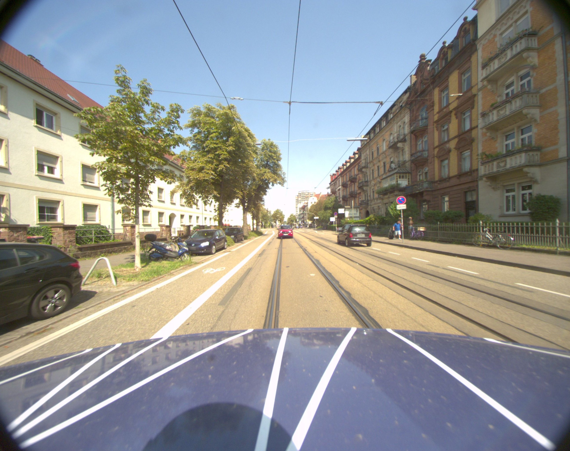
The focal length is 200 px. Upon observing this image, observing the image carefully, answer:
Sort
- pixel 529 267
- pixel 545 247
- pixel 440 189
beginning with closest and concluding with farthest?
pixel 529 267 → pixel 545 247 → pixel 440 189

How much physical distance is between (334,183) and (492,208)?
2064 inches

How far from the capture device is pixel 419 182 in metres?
23.2

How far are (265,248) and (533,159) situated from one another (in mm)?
18713

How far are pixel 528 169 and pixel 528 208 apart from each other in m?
2.84

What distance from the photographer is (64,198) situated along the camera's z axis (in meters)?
13.9

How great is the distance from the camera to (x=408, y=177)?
2612cm

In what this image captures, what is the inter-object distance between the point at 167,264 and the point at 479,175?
79.3 feet

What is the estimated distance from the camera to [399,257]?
908cm

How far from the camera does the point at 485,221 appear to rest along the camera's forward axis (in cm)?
1116

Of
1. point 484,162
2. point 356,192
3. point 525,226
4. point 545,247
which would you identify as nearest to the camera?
point 545,247

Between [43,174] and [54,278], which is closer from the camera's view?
[54,278]

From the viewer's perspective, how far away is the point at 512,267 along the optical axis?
7.16m

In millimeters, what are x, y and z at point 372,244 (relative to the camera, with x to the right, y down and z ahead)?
(5481, 1083, 12691)

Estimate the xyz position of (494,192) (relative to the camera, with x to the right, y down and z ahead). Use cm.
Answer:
(1653, -276, 1587)

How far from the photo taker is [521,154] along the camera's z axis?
43.3ft

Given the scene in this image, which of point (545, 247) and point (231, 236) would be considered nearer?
point (545, 247)

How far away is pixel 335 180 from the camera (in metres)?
63.1

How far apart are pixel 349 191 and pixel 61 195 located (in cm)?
4967

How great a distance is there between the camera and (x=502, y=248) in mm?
9905

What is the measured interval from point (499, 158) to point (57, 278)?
2331cm

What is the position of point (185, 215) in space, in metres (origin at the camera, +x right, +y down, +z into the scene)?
(-15.51, -1.88, 30.97)

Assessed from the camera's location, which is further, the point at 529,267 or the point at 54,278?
the point at 529,267
